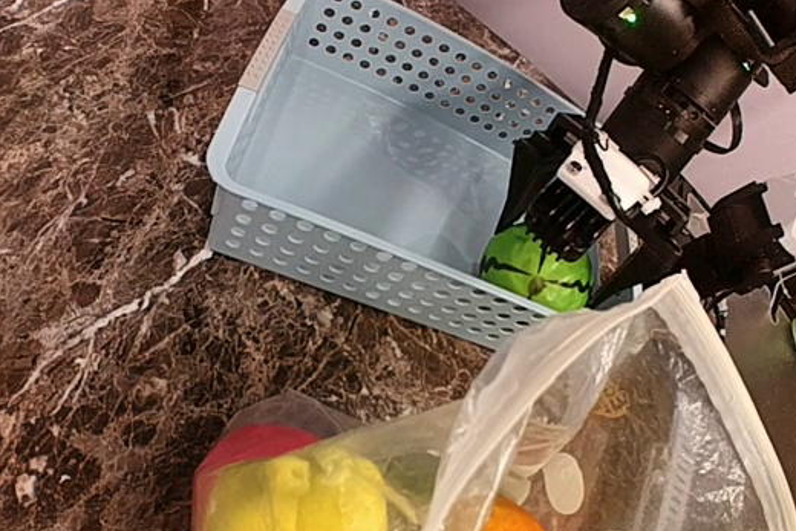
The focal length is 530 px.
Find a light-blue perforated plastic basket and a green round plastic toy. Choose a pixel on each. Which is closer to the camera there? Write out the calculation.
Light-blue perforated plastic basket: pixel (358, 156), depth ≈ 37.4 cm
Green round plastic toy: pixel (518, 263), depth ≈ 32.8 cm
Compare the depths: 32.8 < 37.4
Closer: green round plastic toy
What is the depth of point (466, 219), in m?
0.403
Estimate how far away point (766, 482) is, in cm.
14.9
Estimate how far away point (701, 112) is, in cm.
24.8
